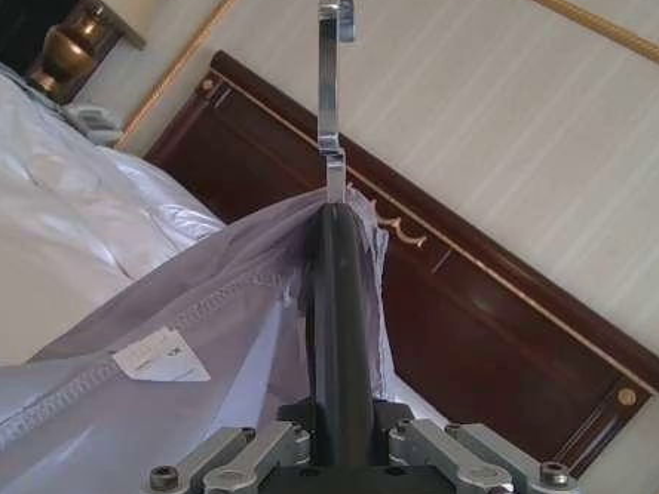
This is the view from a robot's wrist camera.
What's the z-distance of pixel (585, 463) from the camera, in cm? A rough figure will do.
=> Approximately 164 cm
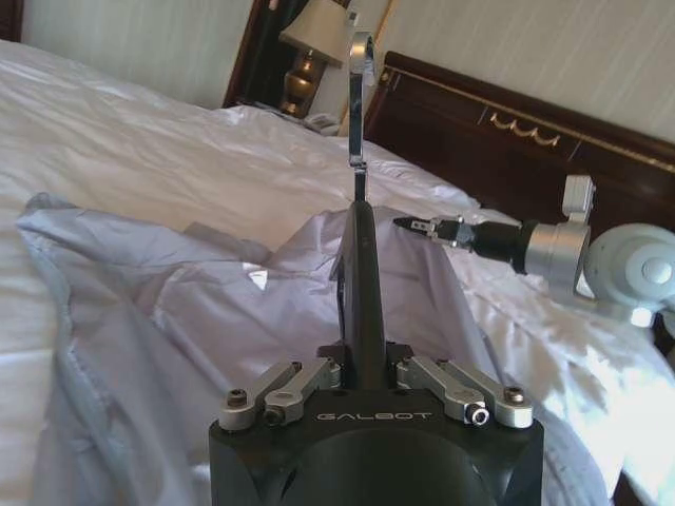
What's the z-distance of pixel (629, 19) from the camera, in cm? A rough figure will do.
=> Approximately 172 cm
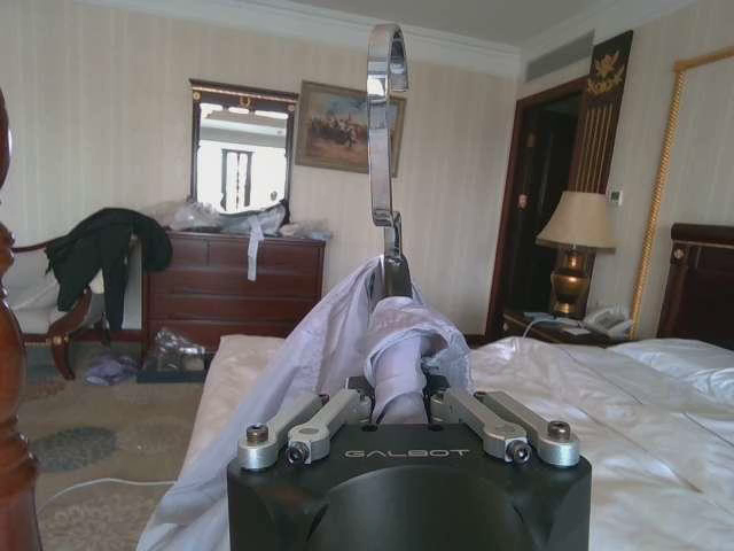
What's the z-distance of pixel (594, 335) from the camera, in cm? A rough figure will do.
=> Approximately 227 cm
